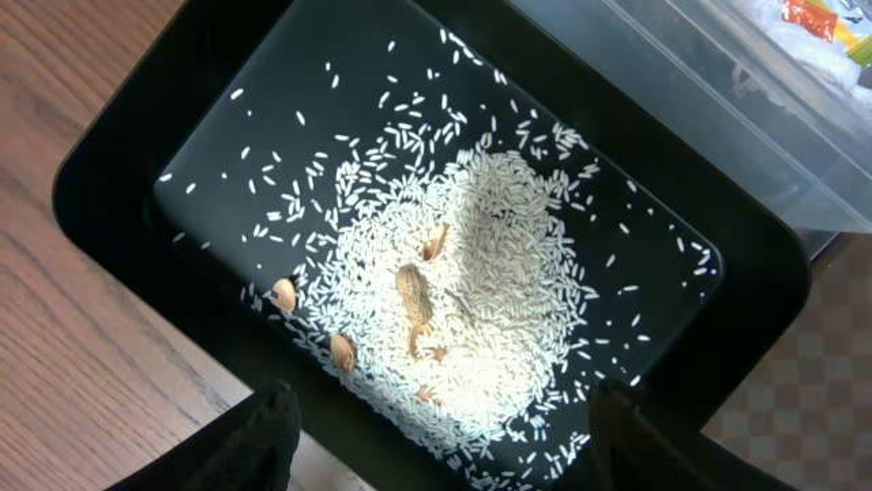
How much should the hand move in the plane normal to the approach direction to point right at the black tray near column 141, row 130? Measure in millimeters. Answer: 132 to the left, 33 up
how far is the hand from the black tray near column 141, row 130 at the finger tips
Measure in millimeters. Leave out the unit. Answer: 185
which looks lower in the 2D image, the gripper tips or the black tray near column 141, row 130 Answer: the gripper tips
